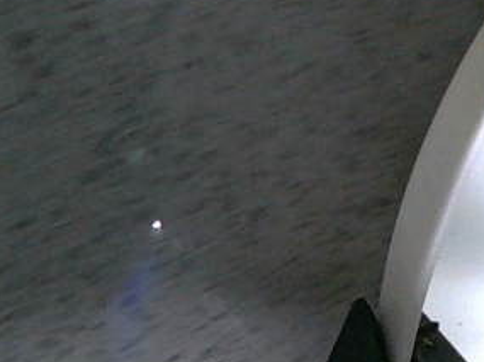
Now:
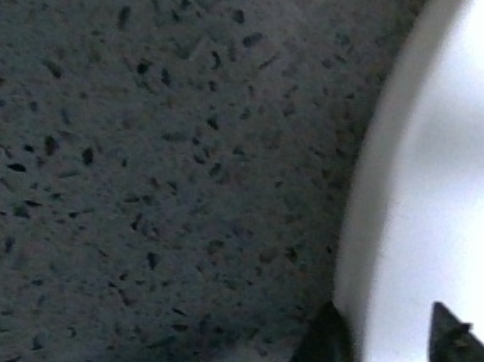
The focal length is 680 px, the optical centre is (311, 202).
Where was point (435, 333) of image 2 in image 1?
on the gripper
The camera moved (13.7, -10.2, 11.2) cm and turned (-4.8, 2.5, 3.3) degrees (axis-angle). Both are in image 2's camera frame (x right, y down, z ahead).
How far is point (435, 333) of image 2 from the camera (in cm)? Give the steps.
In image 1: it moves with the camera, so can't triangulate
Depth ≈ 9.2 cm
